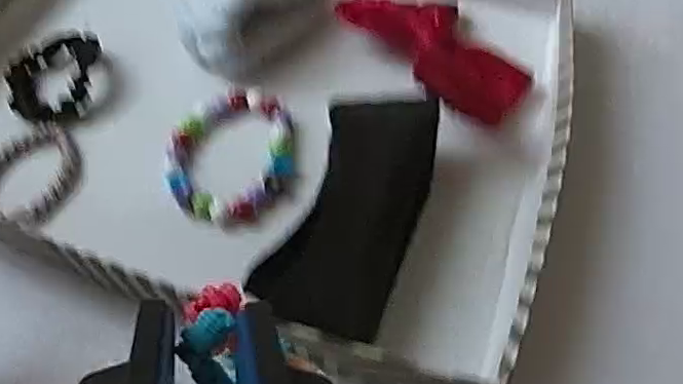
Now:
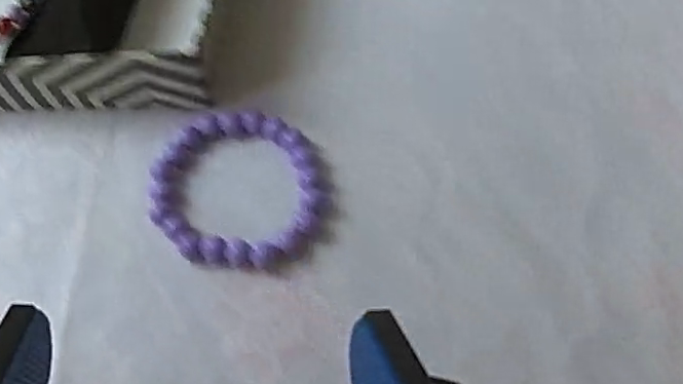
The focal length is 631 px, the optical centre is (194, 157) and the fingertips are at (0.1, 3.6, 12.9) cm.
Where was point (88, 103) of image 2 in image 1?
[345, 374]
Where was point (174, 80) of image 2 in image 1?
out of view
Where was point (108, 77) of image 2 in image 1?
[388, 378]
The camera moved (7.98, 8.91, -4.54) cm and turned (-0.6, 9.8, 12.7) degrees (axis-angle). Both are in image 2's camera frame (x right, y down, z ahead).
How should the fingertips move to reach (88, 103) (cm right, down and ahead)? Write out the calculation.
Match in image 1: (345, 374)
Lens distortion: significant, but it mostly cancels in the depth
Without the rotation = (345, 374) rotated by (0.6, -9.8, -12.7) degrees = (276, 335)
Disparity in y = 335 − 103 = 232 px
Pixels from centre = 335 − 157 = 178 px
Depth = (focal length × move down − pixels from centre × move ahead) / disparity = (631 × 8.91 − 178 × (-4.54)) / 232 = (5622.21 − (-808.12)) / 232 = 6430.33 / 232 = 27.7 cm
Right of the camera = (x − centre x) × depth / focal length = (88 − 194) × 27.7 / 631 = -4.7 cm
Down from the camera = (y − centre y) × depth / focal length = (103 − 157) × 27.7 / 631 = -2.4 cm
Offset = (right, down, depth) − fingertips = (-4.7, -2.4, 27.7) − (0.1, 3.6, 12.9) = (-4.8, -6.0, 14.8) cm
Between the fingers? no
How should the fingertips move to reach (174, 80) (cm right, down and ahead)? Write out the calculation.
Match in image 1: out of view, so can't triangulate
Depth by eye ≈ 24.7 cm
Right of the camera = (x − centre x) × depth / focal length = (174 − 194) × 24.7 / 631 = -0.8 cm
Down from the camera = (y − centre y) × depth / focal length = (80 − 157) × 24.7 / 631 = -3.0 cm
Offset = (right, down, depth) − fingertips = (-0.8, -3.0, 24.7) − (0.1, 3.6, 12.9) = (-0.9, -6.6, 11.8) cm
Between the fingers? no
